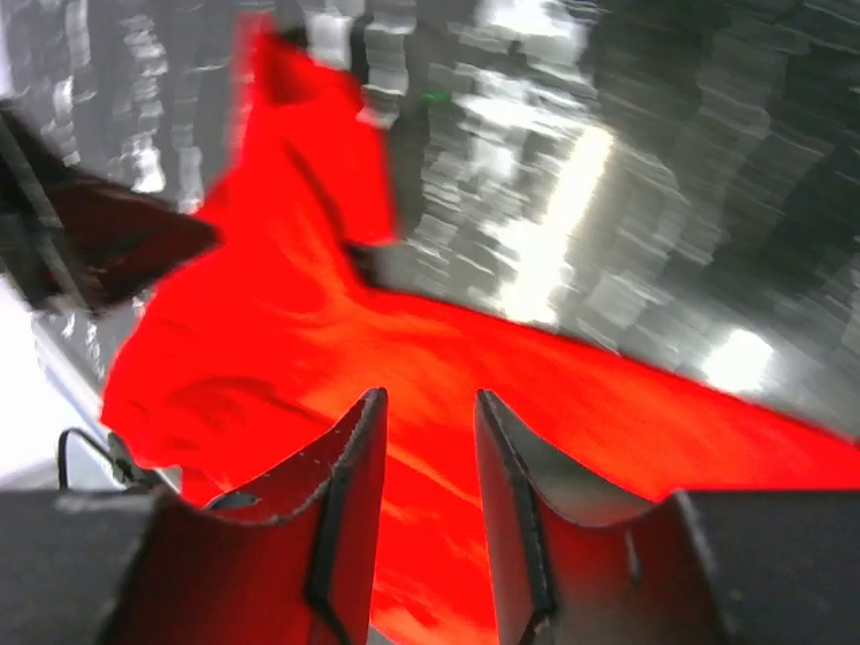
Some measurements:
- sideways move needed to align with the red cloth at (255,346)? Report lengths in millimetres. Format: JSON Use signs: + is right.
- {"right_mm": -116}
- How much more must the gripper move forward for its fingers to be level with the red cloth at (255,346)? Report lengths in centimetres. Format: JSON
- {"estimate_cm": 13.4}
